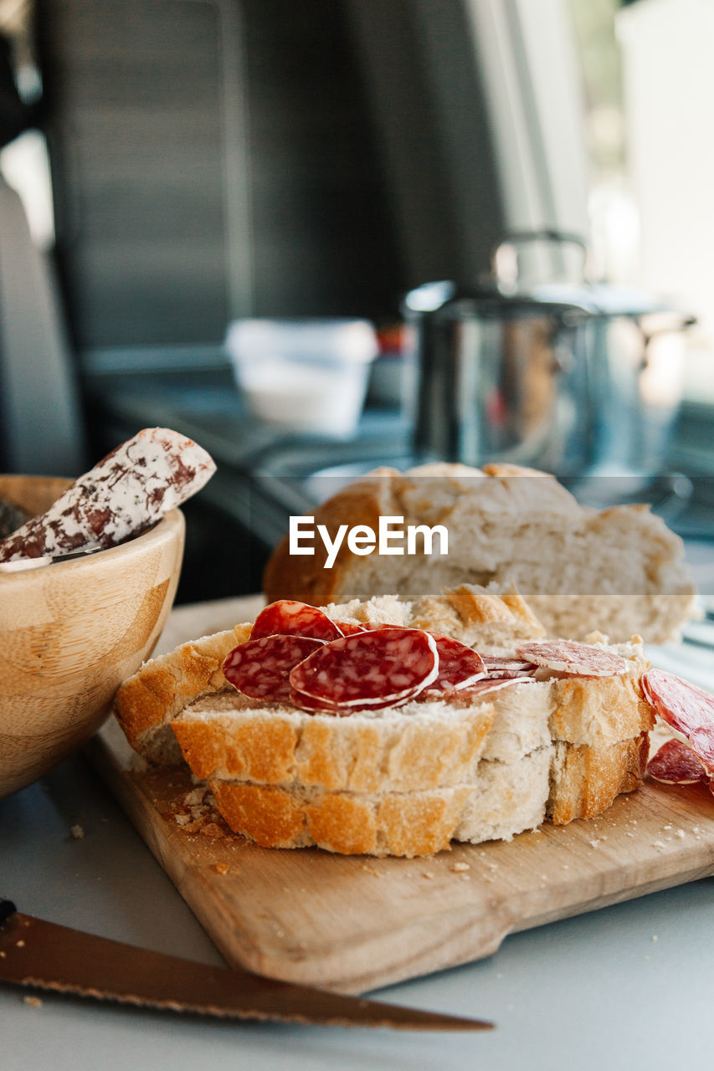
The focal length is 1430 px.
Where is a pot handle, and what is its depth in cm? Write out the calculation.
Location: (534, 238)
Edge pixels: (491, 259), (588, 244)
Apparent span = √((588 − 491)² + (259 − 244)²) = 98 px
True span ≈ 5.8 cm
Distance = focal length × true span / apparent span = 1430 × 5.8 / 98 = 84.6 cm
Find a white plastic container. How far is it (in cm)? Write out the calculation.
Location: (304, 371)
Edge pixels: (228, 352), (366, 386)
Apparent span = √((366 − 228)² + (386 − 352)²) = 142 px
True span ≈ 10.4 cm
Distance = focal length × true span / apparent span = 1430 × 10.4 / 142 = 104.7 cm
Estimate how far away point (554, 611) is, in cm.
68.0
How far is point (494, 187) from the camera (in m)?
1.16
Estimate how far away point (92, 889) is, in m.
0.52
